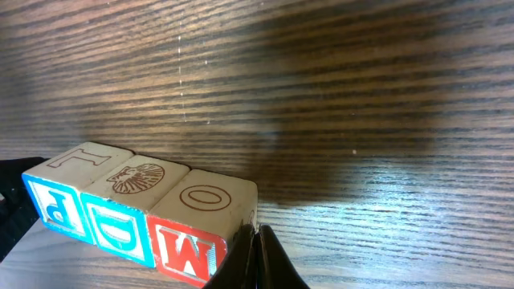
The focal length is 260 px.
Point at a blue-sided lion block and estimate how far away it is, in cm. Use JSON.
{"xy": [58, 179], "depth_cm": 9.9}
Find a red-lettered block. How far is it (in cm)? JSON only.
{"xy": [189, 249], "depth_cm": 8.6}
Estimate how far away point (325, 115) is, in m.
0.083
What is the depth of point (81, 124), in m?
0.127
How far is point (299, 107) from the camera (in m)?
0.085
